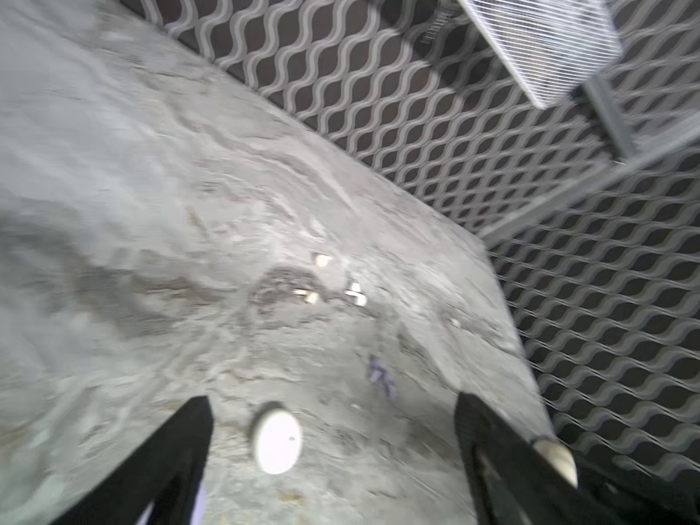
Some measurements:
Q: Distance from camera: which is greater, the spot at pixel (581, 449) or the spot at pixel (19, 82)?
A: the spot at pixel (581, 449)
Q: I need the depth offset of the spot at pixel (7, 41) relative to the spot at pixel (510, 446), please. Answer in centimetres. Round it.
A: approx. 20 cm
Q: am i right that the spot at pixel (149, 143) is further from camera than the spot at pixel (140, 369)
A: yes
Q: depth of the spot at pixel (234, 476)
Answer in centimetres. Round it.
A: approx. 26 cm
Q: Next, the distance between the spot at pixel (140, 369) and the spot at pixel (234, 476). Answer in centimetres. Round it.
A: approx. 12 cm
